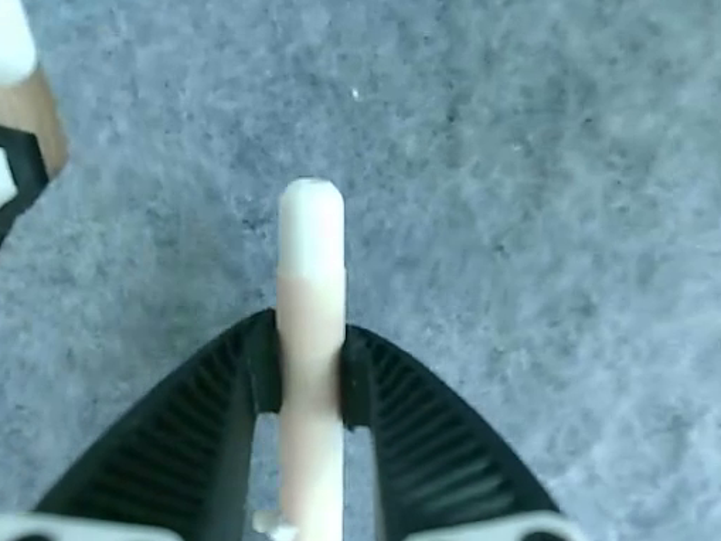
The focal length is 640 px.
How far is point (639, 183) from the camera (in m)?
0.137
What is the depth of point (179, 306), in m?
0.134
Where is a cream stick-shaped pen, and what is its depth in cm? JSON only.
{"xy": [312, 214], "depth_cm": 11.2}
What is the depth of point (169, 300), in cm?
13.4
